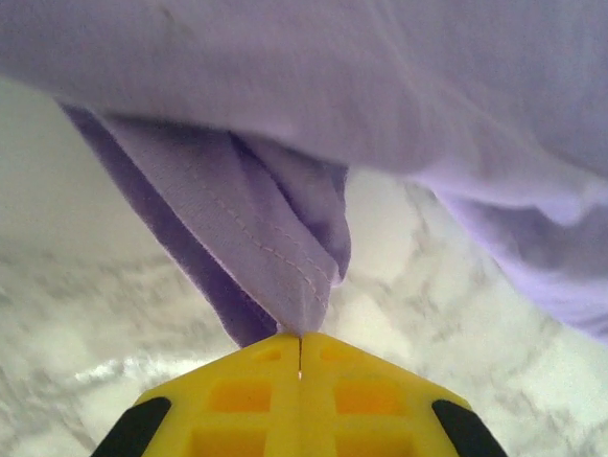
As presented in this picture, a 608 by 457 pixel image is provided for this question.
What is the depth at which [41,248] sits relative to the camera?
10.4cm

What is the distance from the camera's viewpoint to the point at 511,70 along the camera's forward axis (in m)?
0.165

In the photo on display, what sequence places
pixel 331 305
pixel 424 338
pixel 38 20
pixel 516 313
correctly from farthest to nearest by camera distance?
pixel 516 313
pixel 424 338
pixel 331 305
pixel 38 20

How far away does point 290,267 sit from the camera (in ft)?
0.363

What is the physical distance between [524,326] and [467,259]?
0.183 ft

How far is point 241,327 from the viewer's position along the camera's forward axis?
0.394ft

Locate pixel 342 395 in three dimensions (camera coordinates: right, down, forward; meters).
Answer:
(0.007, 0.029, 0.072)

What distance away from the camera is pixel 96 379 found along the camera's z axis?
4.51 inches

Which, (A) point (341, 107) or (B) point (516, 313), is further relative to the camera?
(B) point (516, 313)

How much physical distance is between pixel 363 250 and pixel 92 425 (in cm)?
10.1

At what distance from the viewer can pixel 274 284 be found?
0.354ft

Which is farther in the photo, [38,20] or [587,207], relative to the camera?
[587,207]

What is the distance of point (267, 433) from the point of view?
2.25 inches

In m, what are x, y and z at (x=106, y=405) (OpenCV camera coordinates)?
(-0.058, 0.051, 0.117)

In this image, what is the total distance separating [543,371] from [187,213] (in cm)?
20.0

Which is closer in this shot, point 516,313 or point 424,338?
point 424,338

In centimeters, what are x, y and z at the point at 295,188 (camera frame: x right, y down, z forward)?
(-0.3, -1.2, 12.5)

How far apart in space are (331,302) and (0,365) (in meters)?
0.099

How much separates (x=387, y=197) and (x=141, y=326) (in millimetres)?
93

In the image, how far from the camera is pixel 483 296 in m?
0.180

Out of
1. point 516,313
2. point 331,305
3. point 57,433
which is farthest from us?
point 516,313

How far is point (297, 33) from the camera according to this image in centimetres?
11.8
